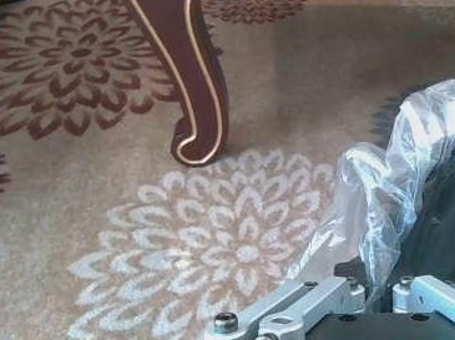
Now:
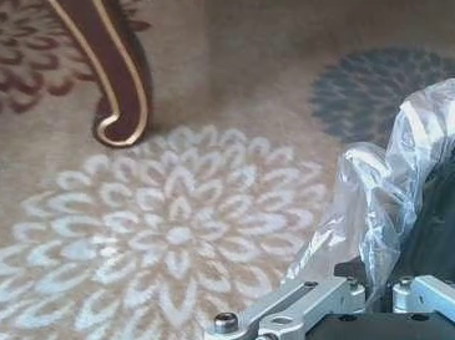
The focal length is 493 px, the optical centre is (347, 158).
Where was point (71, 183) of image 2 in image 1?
[150, 197]
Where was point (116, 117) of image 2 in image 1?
[194, 137]
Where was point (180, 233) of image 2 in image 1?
[248, 252]
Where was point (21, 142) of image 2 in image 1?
[106, 156]
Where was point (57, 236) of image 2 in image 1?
[137, 246]
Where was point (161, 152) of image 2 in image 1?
[231, 172]
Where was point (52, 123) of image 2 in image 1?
[134, 140]
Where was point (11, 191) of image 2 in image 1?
[97, 200]
